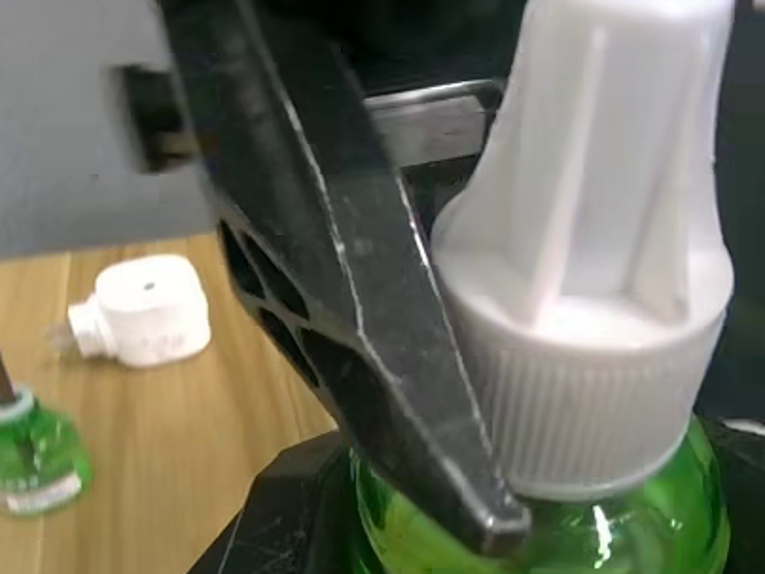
the mosquito repellent heater aperture needed = 7.0 cm.
the mosquito repellent heater depth from viewpoint = 37.4 cm.
